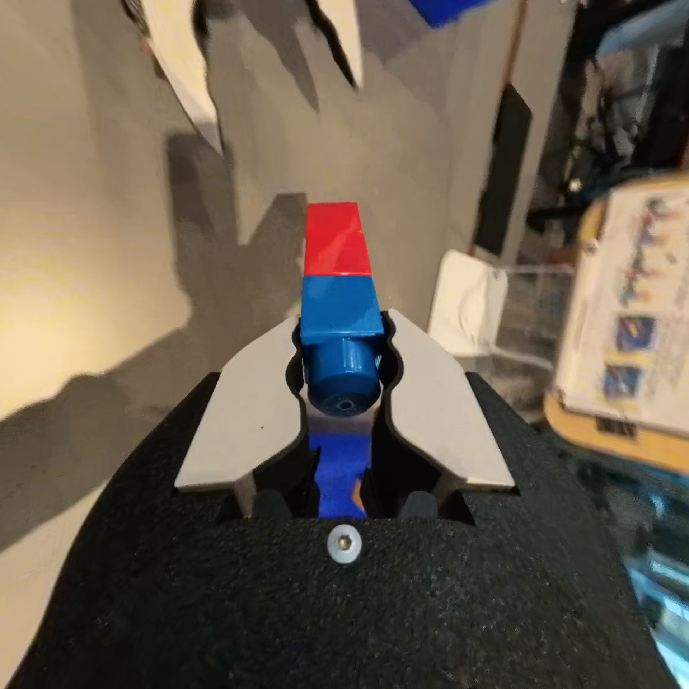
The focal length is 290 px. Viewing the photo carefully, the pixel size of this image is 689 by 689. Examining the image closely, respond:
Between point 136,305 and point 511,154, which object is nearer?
point 136,305

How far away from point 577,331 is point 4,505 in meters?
0.59

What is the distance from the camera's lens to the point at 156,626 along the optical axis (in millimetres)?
40

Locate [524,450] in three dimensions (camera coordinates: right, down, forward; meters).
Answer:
(0.042, 0.025, 0.067)

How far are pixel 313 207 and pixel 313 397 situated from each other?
0.12 m

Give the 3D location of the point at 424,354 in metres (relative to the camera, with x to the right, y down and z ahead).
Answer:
(0.027, 0.003, 0.098)

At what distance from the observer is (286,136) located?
0.27 metres

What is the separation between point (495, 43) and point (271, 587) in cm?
64.7

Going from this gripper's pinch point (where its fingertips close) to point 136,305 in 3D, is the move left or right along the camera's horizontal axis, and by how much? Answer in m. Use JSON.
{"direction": "left", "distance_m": 0.166}

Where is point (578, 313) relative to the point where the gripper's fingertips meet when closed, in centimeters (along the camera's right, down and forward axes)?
(30.4, -2.8, 23.4)

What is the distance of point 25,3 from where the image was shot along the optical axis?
6.67 inches

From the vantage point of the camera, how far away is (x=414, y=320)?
1.450 ft

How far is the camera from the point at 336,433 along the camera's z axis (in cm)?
39.1

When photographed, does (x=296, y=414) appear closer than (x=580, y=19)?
Yes

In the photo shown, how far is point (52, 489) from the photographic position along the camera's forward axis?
0.731 feet

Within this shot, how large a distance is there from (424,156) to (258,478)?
44.3 cm

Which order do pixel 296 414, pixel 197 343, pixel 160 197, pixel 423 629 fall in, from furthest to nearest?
pixel 197 343, pixel 160 197, pixel 296 414, pixel 423 629

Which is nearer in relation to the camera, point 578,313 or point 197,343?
point 197,343

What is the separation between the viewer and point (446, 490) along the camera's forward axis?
61 millimetres

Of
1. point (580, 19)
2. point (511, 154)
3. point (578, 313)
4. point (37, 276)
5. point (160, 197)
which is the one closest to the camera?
point (37, 276)

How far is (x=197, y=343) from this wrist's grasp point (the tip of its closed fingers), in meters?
0.18

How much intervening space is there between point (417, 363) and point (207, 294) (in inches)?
8.99

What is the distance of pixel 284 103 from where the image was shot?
0.27m

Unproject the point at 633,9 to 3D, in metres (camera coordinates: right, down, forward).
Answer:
(1.524, -1.764, 1.524)

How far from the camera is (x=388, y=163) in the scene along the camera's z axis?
35.0cm

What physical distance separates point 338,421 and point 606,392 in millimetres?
356

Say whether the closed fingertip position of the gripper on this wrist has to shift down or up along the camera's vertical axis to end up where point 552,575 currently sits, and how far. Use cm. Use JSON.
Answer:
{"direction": "down", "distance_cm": 4.9}
